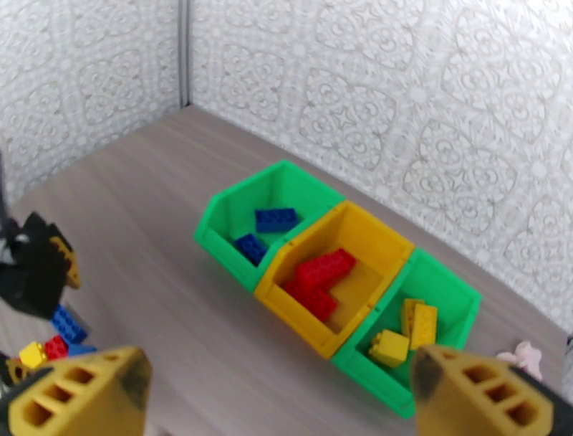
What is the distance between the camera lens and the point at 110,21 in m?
0.471

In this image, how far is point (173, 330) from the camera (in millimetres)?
333

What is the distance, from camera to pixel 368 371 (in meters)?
0.283

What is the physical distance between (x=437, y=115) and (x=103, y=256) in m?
0.573

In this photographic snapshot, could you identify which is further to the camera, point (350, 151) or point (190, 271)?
point (350, 151)

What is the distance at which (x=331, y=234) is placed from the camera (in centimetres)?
42.2

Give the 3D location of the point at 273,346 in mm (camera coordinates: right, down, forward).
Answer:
(-12, 150, 339)

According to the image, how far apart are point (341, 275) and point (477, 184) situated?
0.292 meters

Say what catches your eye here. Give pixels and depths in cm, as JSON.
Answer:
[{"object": "yellow bin", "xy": [294, 308], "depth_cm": 32.9}]

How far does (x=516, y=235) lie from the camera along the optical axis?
411mm

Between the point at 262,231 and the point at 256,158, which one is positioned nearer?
the point at 262,231

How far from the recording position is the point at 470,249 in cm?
49.1

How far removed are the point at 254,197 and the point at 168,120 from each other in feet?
1.320

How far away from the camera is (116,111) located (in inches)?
25.19

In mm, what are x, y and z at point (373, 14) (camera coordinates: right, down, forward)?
(149, -341, 385)

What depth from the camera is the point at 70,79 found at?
0.480 m

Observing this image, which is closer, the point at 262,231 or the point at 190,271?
the point at 190,271
